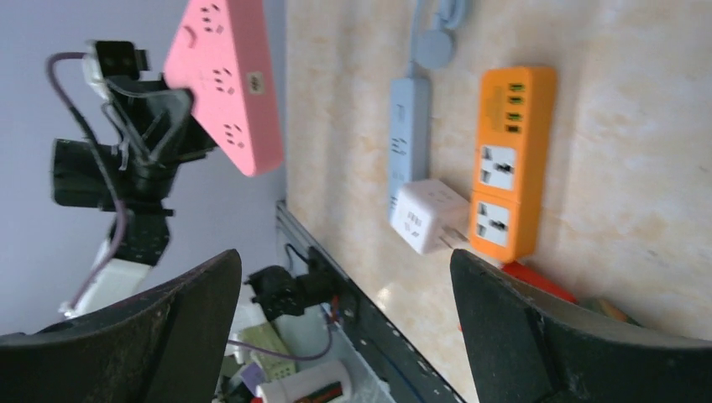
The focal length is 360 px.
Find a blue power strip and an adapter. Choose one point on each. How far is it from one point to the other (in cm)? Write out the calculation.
Blue power strip: pixel (409, 130), depth ≈ 39.6 cm
Adapter: pixel (517, 96), depth ≈ 27.5 cm
Difference in the image plane ≈ 6.5 cm
Depth difference = 39.6 - 27.5 = 12.1 cm
Straight-line distance = √(difference in the image plane² + depth difference²) = √(6.5² + 12.1²) = 13.7 cm
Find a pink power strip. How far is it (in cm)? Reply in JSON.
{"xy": [218, 62], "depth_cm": 26.9}
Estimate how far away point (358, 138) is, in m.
0.544
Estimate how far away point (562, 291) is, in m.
0.293
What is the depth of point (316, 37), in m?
0.606
